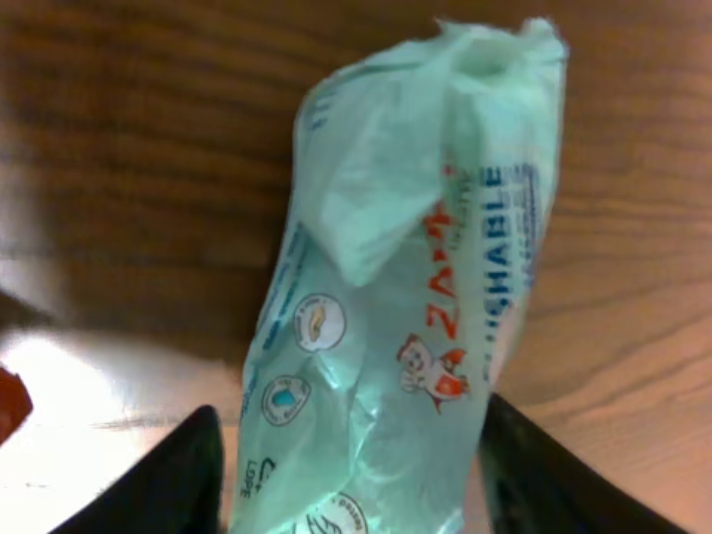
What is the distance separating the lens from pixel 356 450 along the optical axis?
0.083 metres

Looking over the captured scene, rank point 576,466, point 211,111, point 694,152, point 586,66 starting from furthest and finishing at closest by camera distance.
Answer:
point 694,152 → point 586,66 → point 211,111 → point 576,466

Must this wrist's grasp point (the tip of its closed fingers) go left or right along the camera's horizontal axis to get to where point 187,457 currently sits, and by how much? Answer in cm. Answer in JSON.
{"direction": "left", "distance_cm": 2.3}

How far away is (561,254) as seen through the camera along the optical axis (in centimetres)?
15.2

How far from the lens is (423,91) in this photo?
0.283ft

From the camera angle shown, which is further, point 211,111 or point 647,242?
point 647,242

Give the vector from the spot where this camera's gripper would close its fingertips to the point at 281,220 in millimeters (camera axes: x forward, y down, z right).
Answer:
(9, -45, -12)

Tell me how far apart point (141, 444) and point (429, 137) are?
0.092 m

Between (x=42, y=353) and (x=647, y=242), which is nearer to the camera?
(x=42, y=353)

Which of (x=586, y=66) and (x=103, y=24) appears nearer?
(x=103, y=24)

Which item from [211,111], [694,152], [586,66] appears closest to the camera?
[211,111]

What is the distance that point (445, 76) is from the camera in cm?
8.7

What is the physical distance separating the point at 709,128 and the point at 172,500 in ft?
0.622

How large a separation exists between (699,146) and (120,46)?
6.95 inches

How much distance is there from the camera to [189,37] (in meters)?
0.083

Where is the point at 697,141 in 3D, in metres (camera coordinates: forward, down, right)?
(0.163, -0.042, 0.113)

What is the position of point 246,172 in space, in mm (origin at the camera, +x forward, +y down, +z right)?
(96, -19, -22)

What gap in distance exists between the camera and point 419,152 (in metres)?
0.085

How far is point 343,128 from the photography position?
0.280 feet

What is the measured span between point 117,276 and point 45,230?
15 mm

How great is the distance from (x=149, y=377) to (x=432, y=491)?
63mm

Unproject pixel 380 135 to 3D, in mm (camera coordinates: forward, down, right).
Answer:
(84, -23, 4)

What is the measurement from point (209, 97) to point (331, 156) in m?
0.026

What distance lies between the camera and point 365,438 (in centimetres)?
8.3

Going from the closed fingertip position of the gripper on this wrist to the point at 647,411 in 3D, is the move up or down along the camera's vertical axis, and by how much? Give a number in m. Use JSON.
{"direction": "down", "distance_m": 0.032}

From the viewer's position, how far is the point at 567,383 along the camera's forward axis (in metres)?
0.182

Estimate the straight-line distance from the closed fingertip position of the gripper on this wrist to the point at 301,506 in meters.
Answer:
0.015
